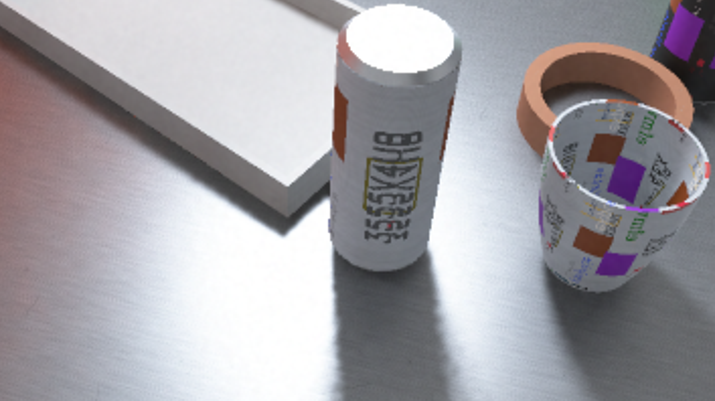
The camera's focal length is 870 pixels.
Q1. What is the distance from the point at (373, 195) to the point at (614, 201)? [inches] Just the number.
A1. 5.6

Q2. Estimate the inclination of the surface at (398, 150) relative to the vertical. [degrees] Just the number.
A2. 0

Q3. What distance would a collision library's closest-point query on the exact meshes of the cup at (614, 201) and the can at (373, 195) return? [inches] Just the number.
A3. 1.8

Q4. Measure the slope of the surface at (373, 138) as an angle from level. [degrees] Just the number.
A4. 90

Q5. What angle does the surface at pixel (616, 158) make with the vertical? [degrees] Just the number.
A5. 8

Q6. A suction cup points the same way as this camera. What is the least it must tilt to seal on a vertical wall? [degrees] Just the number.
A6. 49

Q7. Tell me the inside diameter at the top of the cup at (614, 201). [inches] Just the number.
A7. 2.6

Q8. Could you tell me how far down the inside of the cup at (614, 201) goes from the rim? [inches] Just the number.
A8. 2.9

